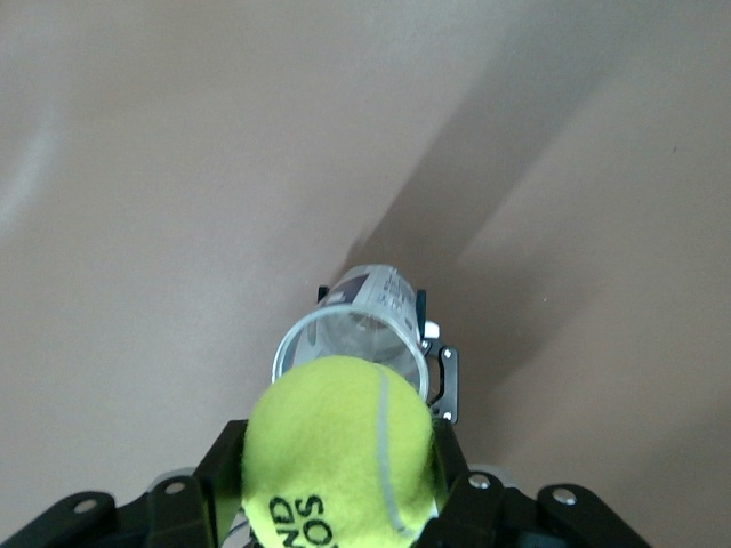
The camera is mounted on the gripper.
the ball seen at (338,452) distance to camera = 12.6 centimetres.
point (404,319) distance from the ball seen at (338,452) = 11.1 centimetres.
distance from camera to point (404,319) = 23.0 centimetres.
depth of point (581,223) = 38.3 centimetres.
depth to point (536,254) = 39.6 centimetres.
